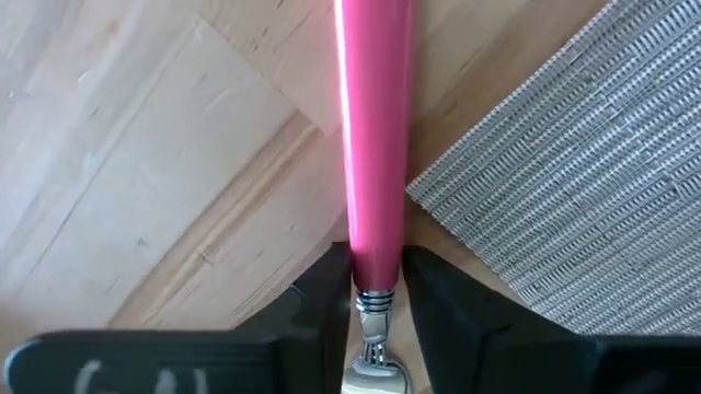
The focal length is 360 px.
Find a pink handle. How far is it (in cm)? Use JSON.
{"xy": [374, 21], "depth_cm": 7.0}
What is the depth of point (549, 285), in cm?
10.4
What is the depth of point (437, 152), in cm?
8.9
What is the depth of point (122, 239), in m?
0.103
